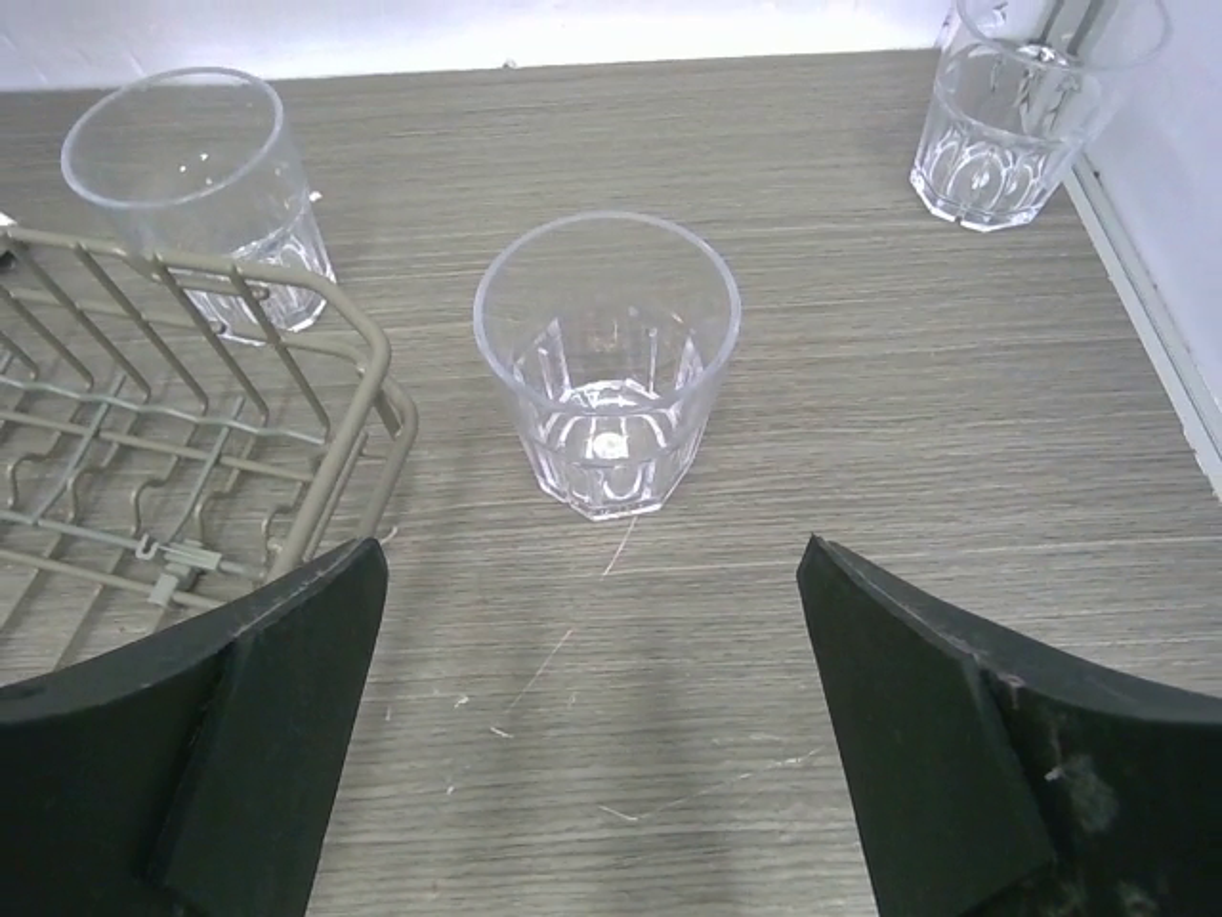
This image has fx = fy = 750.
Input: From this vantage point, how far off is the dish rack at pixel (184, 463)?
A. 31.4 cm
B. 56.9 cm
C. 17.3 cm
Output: A
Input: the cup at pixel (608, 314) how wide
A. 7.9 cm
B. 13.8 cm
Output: A
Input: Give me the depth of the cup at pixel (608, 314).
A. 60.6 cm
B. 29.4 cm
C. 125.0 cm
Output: B
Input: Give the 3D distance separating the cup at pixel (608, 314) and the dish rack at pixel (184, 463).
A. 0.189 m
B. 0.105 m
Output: A
